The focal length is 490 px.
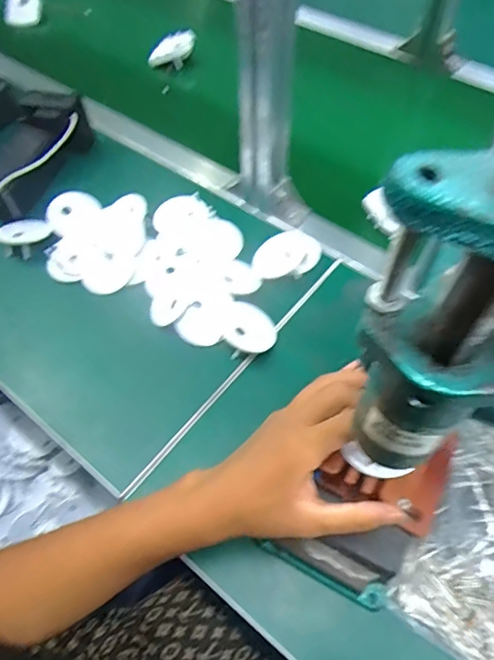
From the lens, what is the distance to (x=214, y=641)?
51.4 cm

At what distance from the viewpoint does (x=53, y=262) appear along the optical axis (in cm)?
54.2

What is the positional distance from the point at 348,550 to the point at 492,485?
5.15 inches

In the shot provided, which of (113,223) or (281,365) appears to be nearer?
(281,365)

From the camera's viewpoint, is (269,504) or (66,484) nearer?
(269,504)

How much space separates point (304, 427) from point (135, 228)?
0.338 meters

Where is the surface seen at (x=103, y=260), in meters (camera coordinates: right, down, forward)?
(-0.159, -0.078, 0.541)

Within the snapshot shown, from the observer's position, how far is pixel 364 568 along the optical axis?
36.0 centimetres

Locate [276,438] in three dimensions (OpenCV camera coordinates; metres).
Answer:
(0.021, 0.076, 0.341)

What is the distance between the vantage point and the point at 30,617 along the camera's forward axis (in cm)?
35.1

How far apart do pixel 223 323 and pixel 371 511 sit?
0.241 m

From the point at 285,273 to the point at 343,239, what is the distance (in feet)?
0.425

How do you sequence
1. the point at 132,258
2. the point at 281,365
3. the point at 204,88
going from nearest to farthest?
1. the point at 281,365
2. the point at 132,258
3. the point at 204,88

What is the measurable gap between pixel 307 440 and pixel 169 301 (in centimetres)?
24.3

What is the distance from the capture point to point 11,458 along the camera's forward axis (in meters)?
0.760

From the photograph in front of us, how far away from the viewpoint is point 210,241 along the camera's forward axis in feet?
1.858

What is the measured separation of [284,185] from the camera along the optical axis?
57.4cm

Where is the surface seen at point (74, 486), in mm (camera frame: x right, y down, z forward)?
(-267, 242, 752)

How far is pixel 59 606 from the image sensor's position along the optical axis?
35.8 cm

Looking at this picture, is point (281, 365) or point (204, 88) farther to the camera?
point (204, 88)

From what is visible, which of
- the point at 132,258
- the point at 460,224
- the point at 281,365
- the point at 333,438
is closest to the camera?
the point at 460,224

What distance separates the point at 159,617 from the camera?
52.7 centimetres

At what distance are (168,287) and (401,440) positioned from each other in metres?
0.344
